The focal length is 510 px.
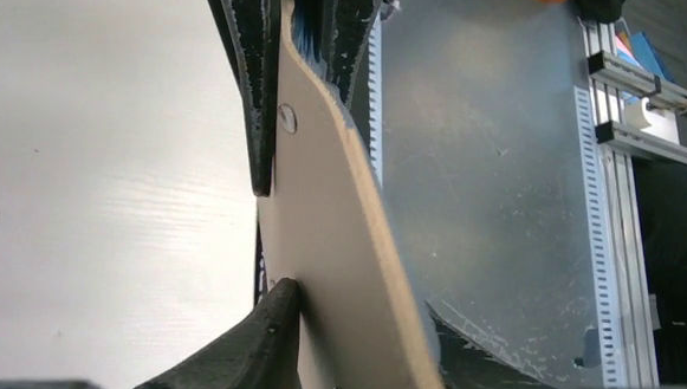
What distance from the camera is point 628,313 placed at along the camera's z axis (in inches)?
26.91

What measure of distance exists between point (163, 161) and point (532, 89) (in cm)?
49.7

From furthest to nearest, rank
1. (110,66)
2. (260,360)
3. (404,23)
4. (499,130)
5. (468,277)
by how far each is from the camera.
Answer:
1. (499,130)
2. (404,23)
3. (468,277)
4. (110,66)
5. (260,360)

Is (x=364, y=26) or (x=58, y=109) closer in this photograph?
(x=364, y=26)

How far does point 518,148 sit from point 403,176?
0.193 m

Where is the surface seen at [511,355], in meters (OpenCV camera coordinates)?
(0.188, 0.180, 0.558)

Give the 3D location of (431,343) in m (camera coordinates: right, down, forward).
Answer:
(0.013, 0.022, 0.073)

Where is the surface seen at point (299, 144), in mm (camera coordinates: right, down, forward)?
(-10, -11, 113)

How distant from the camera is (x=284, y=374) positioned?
9.8 centimetres

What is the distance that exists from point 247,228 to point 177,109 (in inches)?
4.59

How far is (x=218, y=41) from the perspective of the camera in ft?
1.553

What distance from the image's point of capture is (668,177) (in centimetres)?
78.0

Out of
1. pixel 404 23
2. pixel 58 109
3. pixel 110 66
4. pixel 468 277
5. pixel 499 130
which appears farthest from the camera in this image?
pixel 499 130

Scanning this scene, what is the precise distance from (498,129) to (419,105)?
0.124m

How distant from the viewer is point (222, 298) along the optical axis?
0.417 m

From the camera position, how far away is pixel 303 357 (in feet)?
0.448

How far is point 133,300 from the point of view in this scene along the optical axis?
0.383 meters

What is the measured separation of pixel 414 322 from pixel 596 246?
0.696m

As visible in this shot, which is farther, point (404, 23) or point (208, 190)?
point (404, 23)

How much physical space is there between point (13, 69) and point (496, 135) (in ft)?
1.635

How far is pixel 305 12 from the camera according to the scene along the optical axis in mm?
121

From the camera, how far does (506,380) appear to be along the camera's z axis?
0.075 meters

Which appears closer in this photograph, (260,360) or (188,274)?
(260,360)
